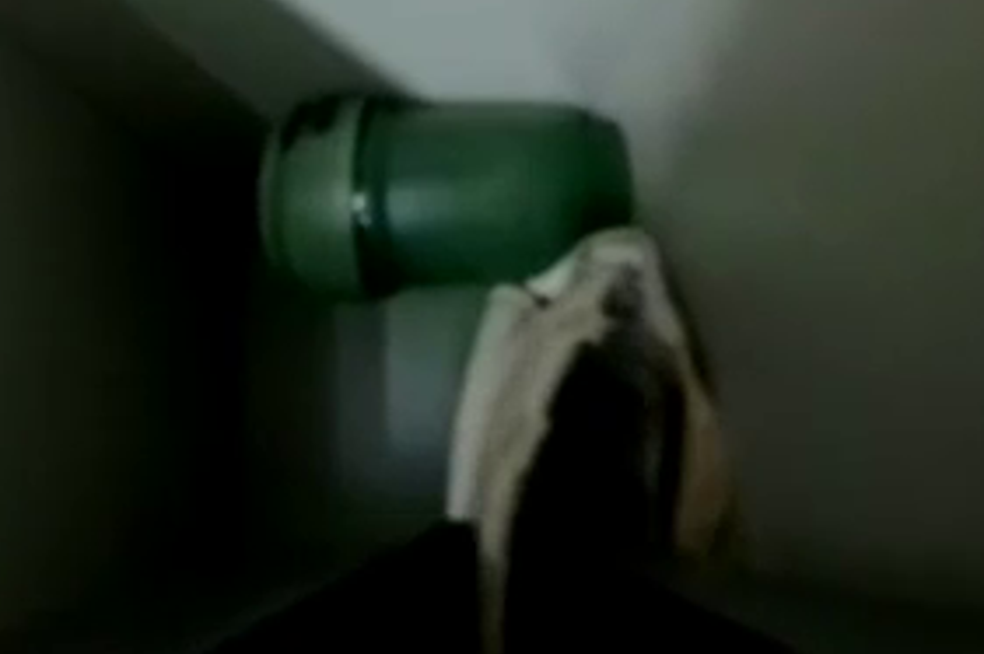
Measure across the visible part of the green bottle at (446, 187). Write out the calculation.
Real span ~ 7.1 cm
Opposite edges: (446, 103), (446, 285)
Span in the image = 285 - 103 = 182 px
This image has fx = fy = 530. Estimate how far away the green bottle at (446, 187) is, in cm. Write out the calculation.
Depth = focal length * real span / span in the image = 530 * 7.1 / 182 = 20.7 cm
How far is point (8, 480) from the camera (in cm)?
12.0
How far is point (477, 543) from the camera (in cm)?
10.1
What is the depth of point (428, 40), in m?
0.185
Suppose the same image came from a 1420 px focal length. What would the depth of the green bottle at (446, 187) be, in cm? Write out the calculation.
Depth = focal length * real span / span in the image = 1420 * 7.1 / 182 = 55.4 cm
